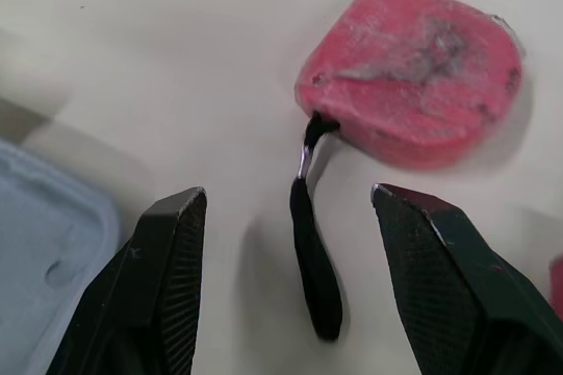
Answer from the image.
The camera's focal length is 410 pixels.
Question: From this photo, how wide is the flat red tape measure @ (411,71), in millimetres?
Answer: Looks like 57 millimetres.

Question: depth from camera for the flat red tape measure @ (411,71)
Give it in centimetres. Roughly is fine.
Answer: It's roughly 12 centimetres from the lens.

